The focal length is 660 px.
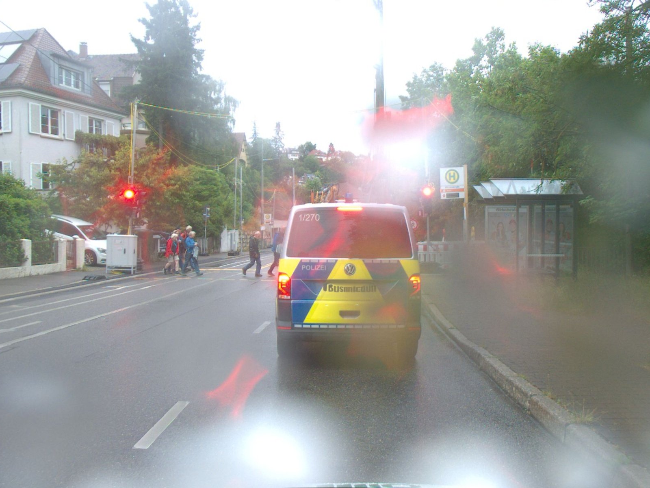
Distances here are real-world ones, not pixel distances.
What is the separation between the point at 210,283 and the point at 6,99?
21.3 m

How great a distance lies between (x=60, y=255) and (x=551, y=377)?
19.9 meters

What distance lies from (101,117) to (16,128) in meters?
6.76

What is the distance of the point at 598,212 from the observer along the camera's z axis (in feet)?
60.6

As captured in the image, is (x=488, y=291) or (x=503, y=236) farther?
(x=503, y=236)

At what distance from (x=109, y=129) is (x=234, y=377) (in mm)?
37364

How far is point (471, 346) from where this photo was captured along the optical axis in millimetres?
8903

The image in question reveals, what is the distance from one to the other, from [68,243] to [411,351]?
18388mm

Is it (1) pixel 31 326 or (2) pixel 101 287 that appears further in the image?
(2) pixel 101 287

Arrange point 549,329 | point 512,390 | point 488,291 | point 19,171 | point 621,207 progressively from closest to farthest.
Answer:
point 512,390 → point 549,329 → point 488,291 → point 621,207 → point 19,171

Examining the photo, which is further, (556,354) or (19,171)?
(19,171)

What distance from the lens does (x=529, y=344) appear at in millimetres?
8882

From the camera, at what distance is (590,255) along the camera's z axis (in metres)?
23.3

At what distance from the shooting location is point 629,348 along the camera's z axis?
28.3ft

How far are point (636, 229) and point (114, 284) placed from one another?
15.5 m

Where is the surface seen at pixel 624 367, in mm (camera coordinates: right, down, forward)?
(3278, 1284, 7145)

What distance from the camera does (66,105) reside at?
37.6 m

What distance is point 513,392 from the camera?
6563 millimetres

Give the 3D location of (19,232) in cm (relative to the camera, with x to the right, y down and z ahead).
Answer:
(-966, -33, 2086)

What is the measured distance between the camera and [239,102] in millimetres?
65578

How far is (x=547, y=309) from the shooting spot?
1289 centimetres

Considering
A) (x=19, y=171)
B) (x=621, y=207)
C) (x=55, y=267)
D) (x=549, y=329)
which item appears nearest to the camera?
(x=549, y=329)

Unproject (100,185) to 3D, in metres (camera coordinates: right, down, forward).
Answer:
(-10.10, -2.50, 29.64)
